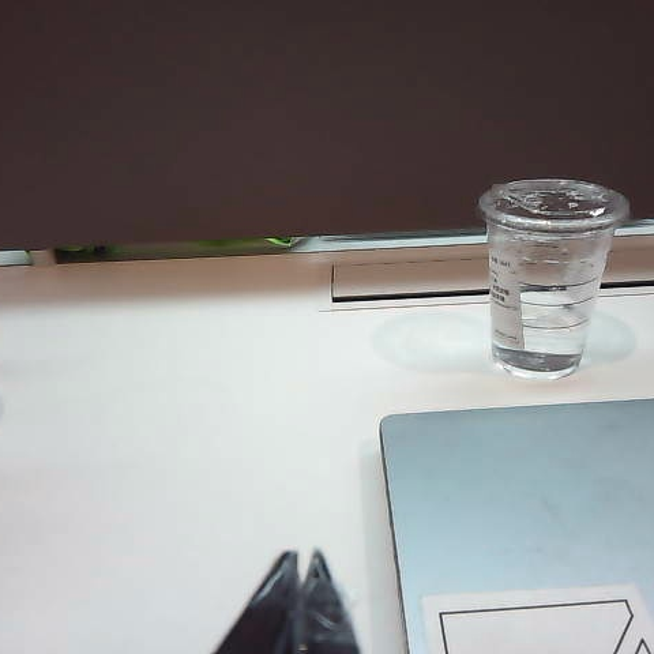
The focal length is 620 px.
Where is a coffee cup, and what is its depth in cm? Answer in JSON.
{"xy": [552, 281], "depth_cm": 39.8}
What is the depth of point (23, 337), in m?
0.527
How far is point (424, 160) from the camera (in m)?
0.635
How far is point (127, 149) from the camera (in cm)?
62.1
